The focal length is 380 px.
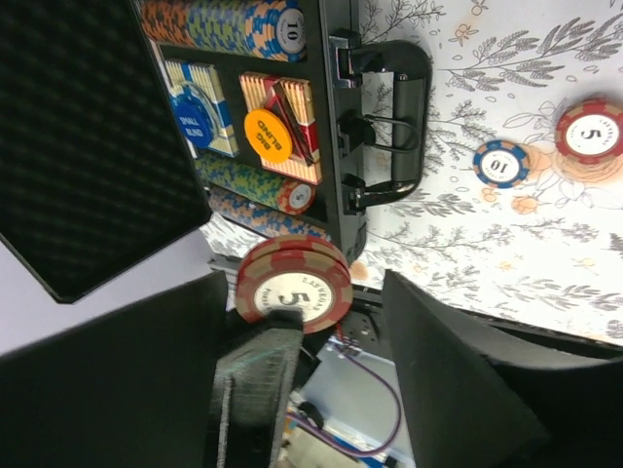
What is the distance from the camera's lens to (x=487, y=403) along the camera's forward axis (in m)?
0.068

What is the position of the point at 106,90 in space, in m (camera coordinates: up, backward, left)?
(0.145, -0.378, 0.203)

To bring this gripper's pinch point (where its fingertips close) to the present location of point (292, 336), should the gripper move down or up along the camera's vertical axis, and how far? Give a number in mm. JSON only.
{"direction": "down", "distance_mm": 19}

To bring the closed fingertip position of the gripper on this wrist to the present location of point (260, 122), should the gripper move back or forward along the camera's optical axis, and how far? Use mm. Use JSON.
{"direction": "forward", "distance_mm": 160}

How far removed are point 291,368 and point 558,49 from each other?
0.776 feet

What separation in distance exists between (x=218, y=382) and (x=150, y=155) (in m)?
0.360

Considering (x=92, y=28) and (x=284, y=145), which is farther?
(x=92, y=28)

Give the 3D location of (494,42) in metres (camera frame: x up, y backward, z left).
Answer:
(0.123, -0.242, -0.119)

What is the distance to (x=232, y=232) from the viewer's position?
648 mm

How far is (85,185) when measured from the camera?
0.404m

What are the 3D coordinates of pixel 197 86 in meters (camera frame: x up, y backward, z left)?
(0.140, -0.357, 0.106)

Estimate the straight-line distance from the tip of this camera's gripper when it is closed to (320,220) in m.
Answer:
0.237

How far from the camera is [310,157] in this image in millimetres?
318

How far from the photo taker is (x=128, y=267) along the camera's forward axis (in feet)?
1.532

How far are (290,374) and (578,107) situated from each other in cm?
22.9

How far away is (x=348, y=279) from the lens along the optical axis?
12.6 centimetres

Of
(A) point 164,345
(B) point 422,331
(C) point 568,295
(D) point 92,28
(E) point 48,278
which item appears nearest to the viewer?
(A) point 164,345

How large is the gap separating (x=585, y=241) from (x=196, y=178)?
0.408 m

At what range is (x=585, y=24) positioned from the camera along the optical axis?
210 mm

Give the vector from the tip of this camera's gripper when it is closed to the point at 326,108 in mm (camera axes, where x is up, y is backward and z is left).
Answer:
(114, -140, -15)

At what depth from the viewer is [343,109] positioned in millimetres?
296

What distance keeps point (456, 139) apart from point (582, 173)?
0.290 ft

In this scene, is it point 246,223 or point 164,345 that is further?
point 246,223

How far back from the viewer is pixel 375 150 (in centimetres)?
35.5

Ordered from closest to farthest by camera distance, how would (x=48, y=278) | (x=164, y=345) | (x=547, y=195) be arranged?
(x=164, y=345) < (x=547, y=195) < (x=48, y=278)

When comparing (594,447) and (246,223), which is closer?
(594,447)

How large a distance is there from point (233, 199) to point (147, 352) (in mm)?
391
